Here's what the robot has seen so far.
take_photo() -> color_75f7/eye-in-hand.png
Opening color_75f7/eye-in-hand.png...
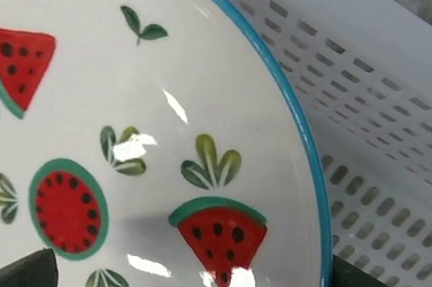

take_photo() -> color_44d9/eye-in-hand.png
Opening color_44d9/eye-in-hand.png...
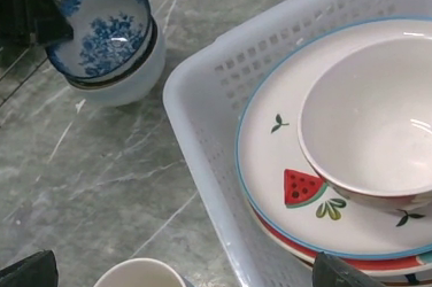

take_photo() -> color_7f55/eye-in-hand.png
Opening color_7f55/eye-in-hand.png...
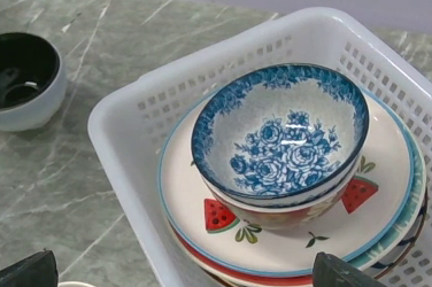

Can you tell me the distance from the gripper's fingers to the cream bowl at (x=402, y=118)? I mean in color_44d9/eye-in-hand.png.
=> Close to 8.5 in.
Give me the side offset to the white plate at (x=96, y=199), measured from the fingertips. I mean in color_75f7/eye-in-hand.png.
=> I'd say 1.2 in to the left.
